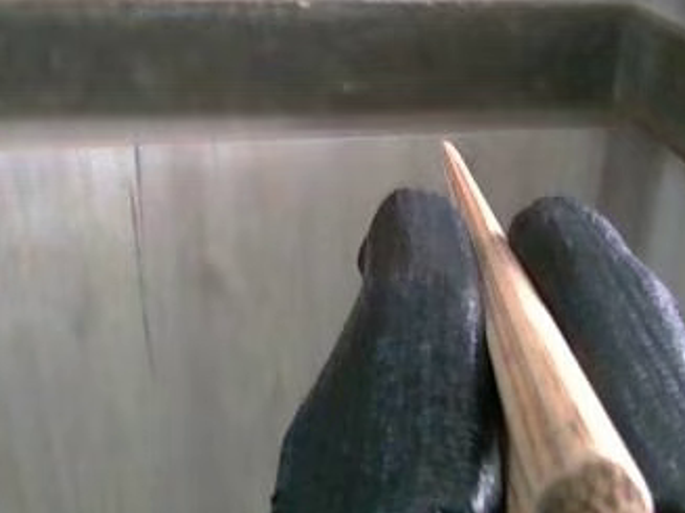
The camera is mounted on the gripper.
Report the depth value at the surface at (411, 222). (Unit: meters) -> roughly 0.085 m
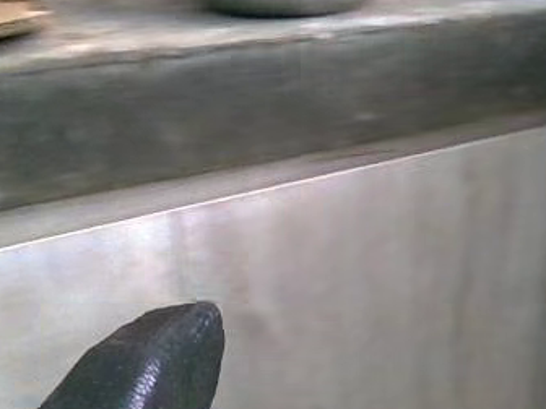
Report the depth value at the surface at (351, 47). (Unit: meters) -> roughly 0.421 m
